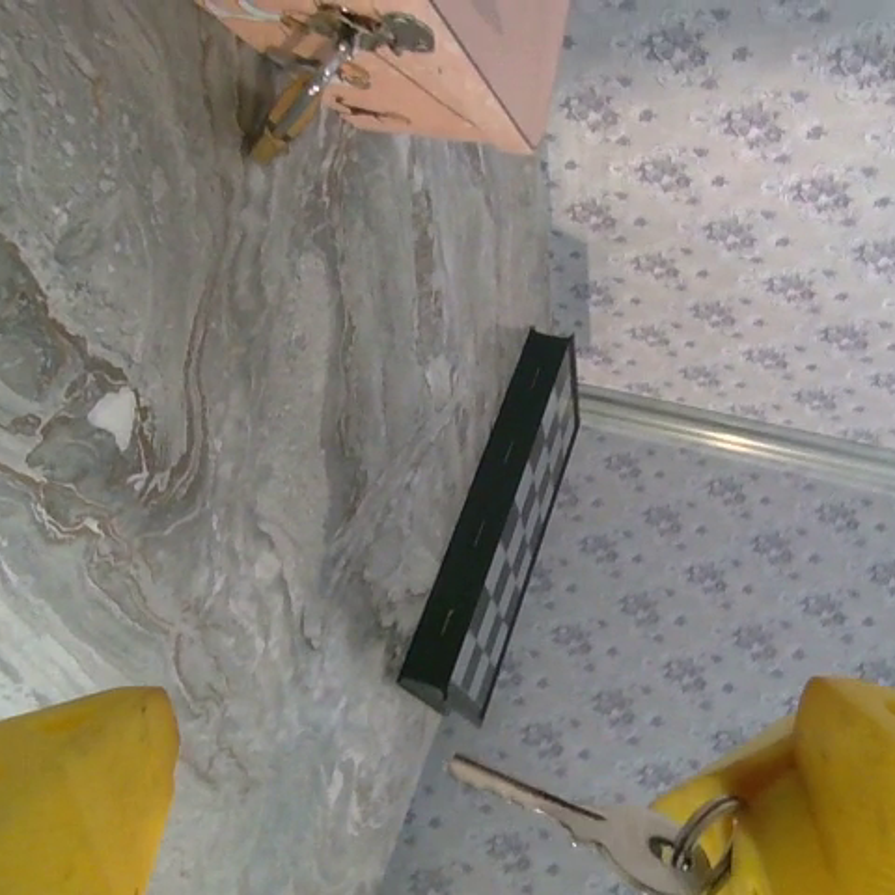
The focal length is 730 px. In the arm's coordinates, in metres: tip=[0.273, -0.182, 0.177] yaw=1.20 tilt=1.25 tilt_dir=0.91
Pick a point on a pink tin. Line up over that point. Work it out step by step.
Pink tin: at (481, 68)
Spot straight below the gripper: left of the picture
Error right in the picture: about 0.204 m
Error up in the picture: about 0.025 m
Picture right, in the arm's axes = (cos(yaw), sin(yaw)) = (cos(1.20), sin(1.20)) = (0.362, 0.932)
Picture up, in the arm's axes = (-sin(yaw), cos(yaw)) = (-0.932, 0.362)
Move = error right * picture right + error up * picture up = 0.204 * (0.362, 0.932) + 0.025 * (-0.932, 0.362) = (0.051, 0.199) m
Goal = tip + move = (0.273, -0.182) + (0.051, 0.199) = (0.324, 0.017) m
Length of the move = sqrt(0.051^2 + 0.199^2) = 0.205 m
Lined up before moving (within 0.02 m)? 0.205 >= 0.02, so no
